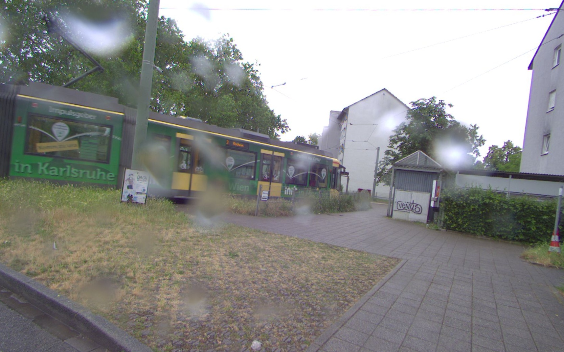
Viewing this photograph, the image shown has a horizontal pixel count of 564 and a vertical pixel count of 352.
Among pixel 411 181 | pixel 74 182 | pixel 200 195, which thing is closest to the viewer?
pixel 74 182

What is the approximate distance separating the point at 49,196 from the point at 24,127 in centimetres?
386

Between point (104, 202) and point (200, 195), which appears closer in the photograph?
point (104, 202)

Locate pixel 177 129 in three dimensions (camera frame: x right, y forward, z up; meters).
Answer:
(-4.01, 12.85, 1.72)

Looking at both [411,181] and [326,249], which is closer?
[326,249]

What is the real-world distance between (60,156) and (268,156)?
10308 mm

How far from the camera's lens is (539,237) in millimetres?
10948

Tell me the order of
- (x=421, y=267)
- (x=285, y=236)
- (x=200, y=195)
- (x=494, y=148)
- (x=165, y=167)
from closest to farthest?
1. (x=421, y=267)
2. (x=285, y=236)
3. (x=165, y=167)
4. (x=200, y=195)
5. (x=494, y=148)

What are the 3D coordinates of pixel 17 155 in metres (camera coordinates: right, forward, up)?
(-8.05, 10.20, 0.58)

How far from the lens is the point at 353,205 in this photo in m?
19.9

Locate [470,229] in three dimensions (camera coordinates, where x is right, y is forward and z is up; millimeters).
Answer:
(6853, 12082, -1900)

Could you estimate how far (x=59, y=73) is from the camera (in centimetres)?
2842

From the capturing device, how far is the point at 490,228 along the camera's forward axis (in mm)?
11753

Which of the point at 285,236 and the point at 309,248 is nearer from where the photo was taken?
the point at 309,248

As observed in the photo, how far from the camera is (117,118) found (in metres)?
11.5

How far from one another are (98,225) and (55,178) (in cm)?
517

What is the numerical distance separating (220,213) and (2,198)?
632cm

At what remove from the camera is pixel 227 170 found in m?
14.4

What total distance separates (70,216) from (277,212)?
7239 mm

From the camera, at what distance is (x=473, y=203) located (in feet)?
39.4

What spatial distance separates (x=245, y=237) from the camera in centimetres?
764

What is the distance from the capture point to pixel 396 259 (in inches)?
273

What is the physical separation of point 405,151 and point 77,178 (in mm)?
40016
